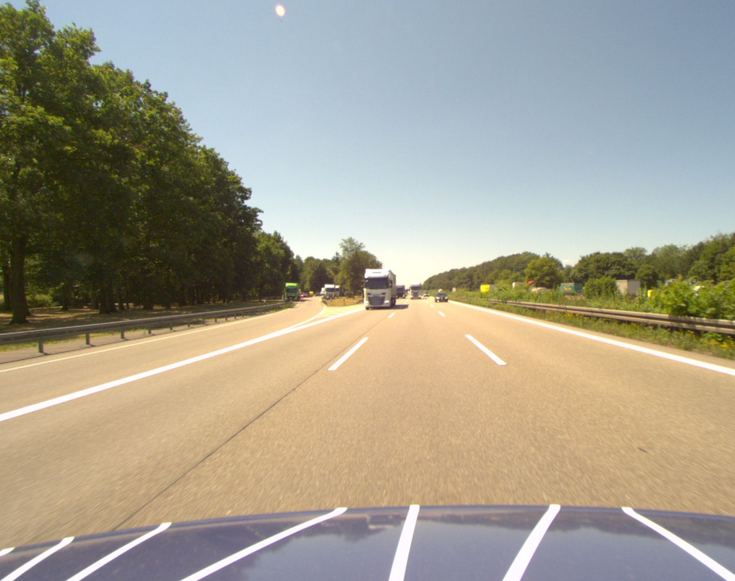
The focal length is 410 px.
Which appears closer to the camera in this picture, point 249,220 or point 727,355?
point 727,355

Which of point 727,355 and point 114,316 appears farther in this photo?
point 114,316

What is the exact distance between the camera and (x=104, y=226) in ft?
98.6

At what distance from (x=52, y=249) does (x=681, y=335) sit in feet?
125

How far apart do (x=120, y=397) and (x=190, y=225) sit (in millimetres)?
35866

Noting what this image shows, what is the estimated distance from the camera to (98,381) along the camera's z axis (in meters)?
9.45

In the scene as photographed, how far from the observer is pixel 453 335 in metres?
14.9

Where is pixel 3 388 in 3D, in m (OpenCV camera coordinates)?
(-7.21, 1.99, 9.27)

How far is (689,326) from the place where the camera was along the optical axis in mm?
9546

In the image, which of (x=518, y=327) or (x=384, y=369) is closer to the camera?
(x=384, y=369)

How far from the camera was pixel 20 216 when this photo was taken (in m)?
26.8

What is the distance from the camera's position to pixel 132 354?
1397 cm

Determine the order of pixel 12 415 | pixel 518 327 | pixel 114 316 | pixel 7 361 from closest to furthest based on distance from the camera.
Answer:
1. pixel 12 415
2. pixel 7 361
3. pixel 518 327
4. pixel 114 316

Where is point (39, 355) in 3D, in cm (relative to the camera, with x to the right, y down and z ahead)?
(-992, 202, 1407)

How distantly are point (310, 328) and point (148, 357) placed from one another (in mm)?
8756

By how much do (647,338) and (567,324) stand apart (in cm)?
586

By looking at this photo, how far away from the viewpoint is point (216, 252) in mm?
47905

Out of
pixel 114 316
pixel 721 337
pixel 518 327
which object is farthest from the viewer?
pixel 114 316

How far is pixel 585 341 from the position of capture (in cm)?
1171

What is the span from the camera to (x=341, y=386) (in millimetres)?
7575

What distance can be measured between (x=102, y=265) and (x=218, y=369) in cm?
2519

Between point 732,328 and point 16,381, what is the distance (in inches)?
617

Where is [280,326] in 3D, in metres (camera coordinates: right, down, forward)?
(-4.45, 1.96, 23.02)
